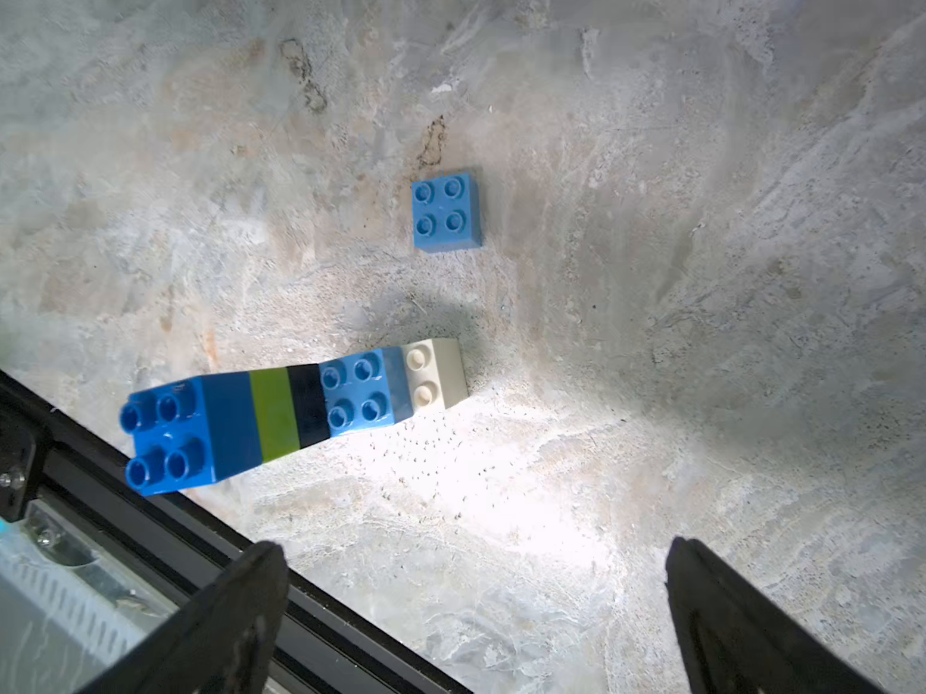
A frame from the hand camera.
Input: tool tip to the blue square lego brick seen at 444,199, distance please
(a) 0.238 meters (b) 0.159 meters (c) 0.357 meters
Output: (b)
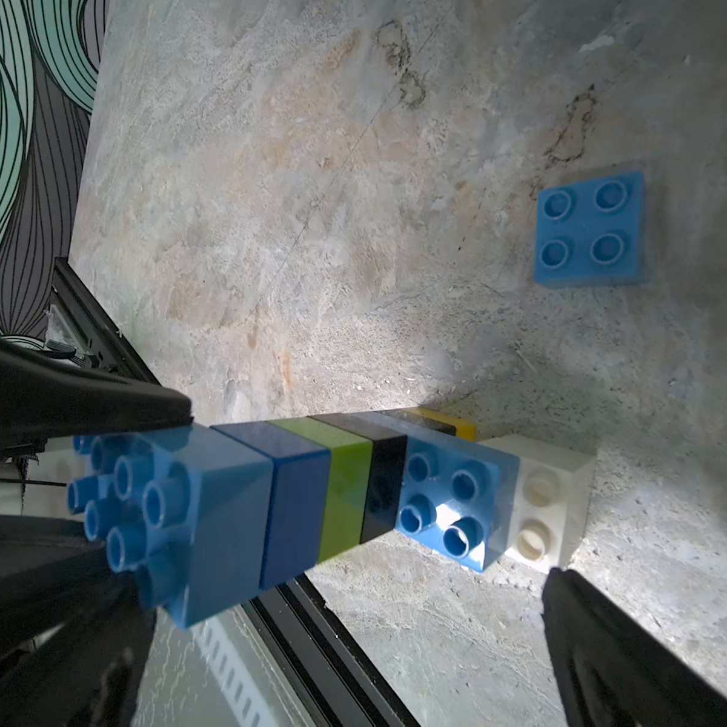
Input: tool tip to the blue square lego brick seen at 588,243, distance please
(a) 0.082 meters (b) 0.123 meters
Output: (b)
